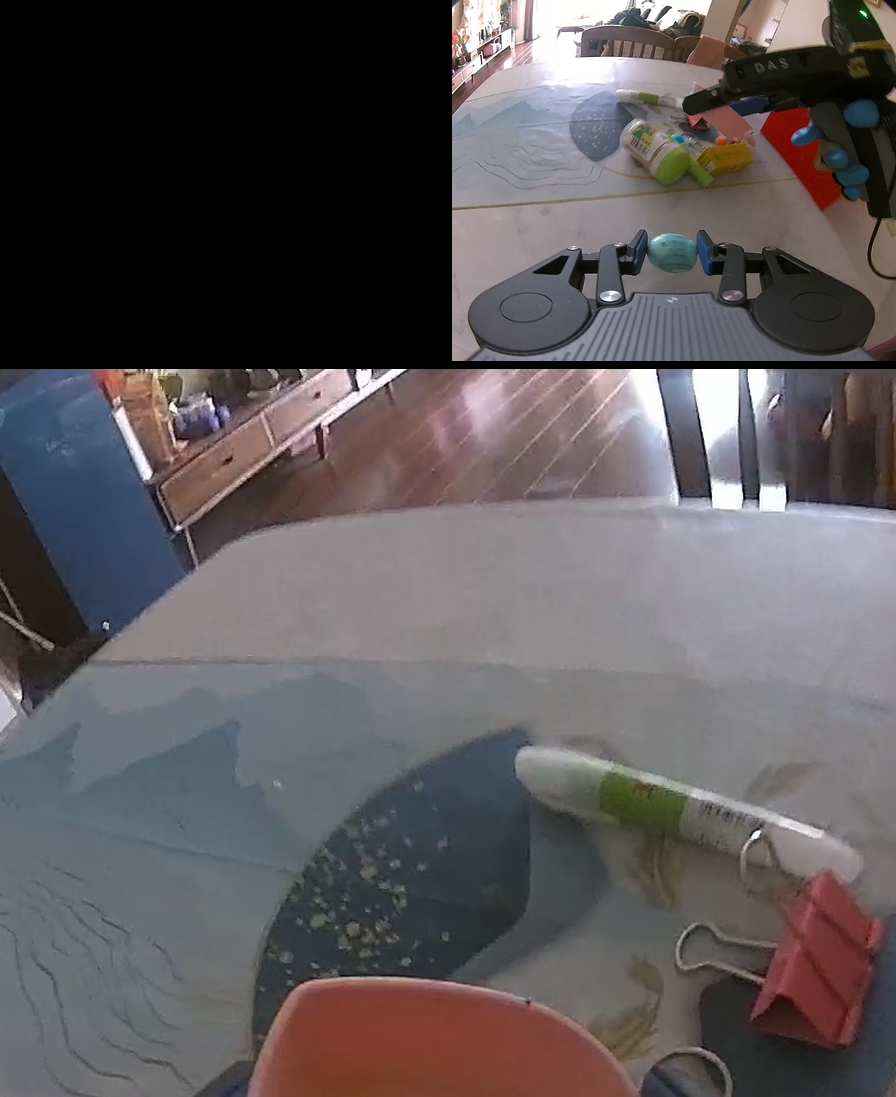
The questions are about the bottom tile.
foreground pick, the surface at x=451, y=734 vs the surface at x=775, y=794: The surface at x=775, y=794.
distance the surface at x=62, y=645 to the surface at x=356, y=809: 2.122 m.
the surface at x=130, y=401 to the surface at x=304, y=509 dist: 0.710 m.
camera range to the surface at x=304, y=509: 2.830 m.
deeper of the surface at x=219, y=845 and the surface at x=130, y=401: The surface at x=130, y=401.
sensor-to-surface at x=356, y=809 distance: 0.376 m.
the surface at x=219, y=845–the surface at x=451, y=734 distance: 0.117 m.
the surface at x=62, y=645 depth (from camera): 2.217 m.
